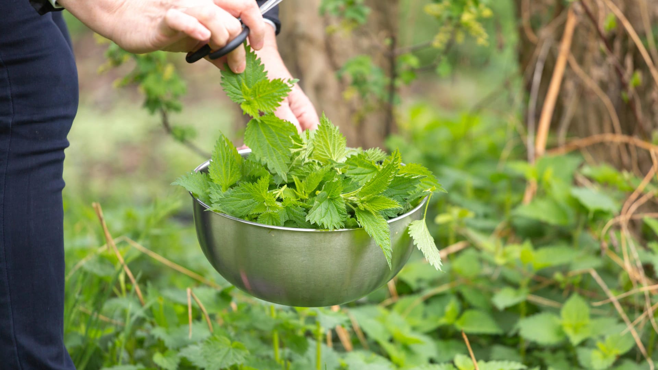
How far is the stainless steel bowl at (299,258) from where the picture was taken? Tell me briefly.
Roughly 83.0 centimeters.
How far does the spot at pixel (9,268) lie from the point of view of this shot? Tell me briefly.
It's roughly 88.0 centimeters from the lens.
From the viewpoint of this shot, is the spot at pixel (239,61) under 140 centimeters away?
yes
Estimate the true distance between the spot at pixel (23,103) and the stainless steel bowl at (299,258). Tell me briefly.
The distance is about 34.6 centimeters.
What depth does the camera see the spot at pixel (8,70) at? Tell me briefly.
87.0 centimeters from the camera.
